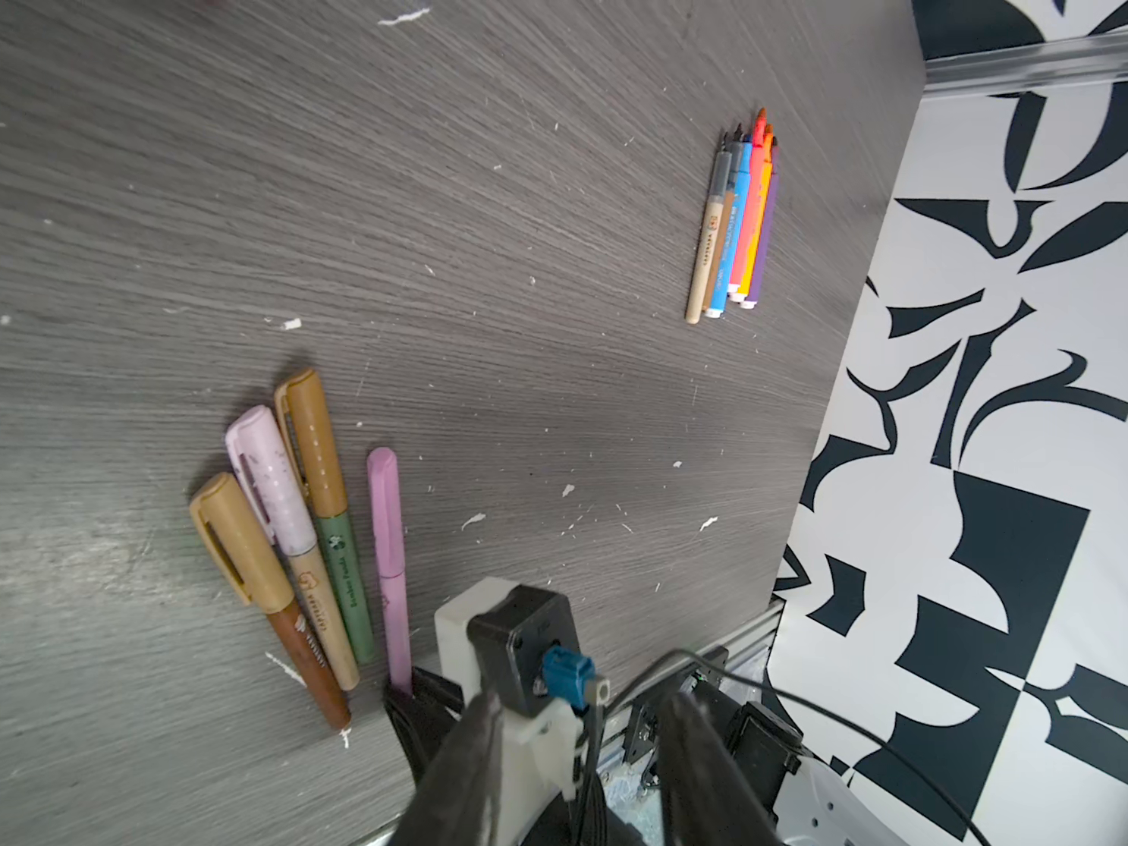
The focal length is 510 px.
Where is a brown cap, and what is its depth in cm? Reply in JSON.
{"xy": [227, 526], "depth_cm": 18.4}
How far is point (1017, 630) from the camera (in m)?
0.618
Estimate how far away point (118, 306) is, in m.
0.156
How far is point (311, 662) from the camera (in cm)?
22.3
